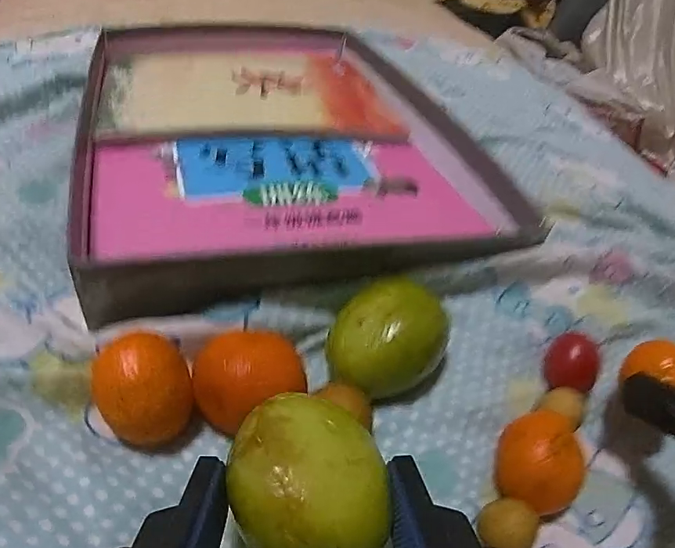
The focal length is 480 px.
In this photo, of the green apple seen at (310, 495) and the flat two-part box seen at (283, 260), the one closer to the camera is the green apple.
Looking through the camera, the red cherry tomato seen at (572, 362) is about 0.20 meters away.
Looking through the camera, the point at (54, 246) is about 0.19 meters away.
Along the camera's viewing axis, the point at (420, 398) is 0.19 meters out.
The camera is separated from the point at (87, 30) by 0.40 meters.
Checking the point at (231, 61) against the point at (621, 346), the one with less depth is the point at (621, 346).
